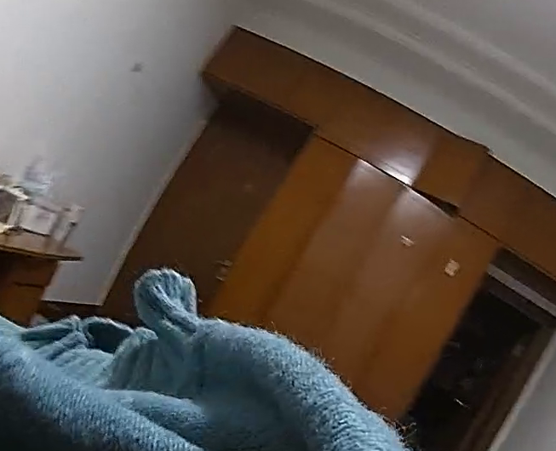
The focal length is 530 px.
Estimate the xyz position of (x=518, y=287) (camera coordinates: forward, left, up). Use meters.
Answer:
(3.767, -1.853, -0.432)

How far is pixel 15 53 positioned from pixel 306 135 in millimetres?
2262

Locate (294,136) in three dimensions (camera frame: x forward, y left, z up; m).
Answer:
(3.944, -0.101, 0.673)

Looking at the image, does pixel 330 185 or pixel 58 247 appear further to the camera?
pixel 330 185

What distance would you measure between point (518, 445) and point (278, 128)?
293.9 cm

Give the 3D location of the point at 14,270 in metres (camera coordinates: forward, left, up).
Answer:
(2.142, 1.182, -0.117)

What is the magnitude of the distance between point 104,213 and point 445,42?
8.166 feet

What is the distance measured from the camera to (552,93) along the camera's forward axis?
9.365 ft

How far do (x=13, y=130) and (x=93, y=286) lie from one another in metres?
1.79

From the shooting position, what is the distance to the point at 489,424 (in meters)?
3.62

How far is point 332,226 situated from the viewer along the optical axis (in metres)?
3.44

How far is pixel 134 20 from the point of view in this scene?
2.76 m

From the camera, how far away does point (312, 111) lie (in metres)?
3.60

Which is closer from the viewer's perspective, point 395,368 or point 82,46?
point 82,46

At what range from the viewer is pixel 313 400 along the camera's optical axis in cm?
9.9

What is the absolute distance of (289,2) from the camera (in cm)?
358.1

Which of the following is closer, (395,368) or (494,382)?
(395,368)

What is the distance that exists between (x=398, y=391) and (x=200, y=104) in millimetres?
2612

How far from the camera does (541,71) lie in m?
2.77

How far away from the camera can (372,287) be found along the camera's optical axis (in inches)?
132.08

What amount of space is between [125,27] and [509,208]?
2690mm

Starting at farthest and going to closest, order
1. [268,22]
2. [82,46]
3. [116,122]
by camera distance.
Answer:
[268,22], [116,122], [82,46]

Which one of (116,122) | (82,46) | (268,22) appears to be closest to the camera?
(82,46)
